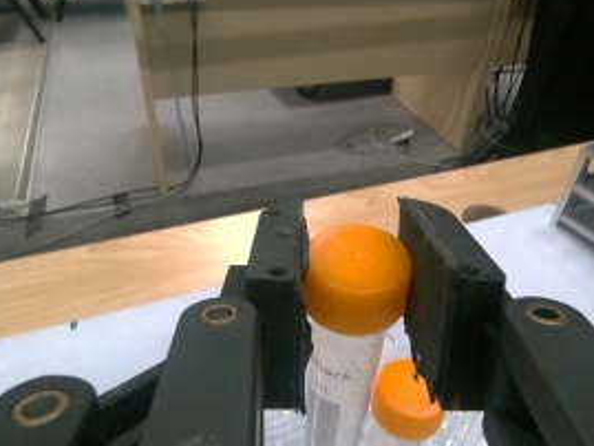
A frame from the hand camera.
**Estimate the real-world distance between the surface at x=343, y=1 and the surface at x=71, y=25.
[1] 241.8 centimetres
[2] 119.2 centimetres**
[1]

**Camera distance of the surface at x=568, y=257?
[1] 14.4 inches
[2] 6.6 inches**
[1]

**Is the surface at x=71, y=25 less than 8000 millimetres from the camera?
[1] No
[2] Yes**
[2]

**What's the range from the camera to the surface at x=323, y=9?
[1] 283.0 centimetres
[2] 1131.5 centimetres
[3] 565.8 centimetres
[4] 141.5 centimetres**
[4]

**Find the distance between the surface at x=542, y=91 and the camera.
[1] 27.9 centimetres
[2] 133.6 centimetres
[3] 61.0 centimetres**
[2]

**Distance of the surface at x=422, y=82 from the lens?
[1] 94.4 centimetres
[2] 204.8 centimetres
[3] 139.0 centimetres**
[2]

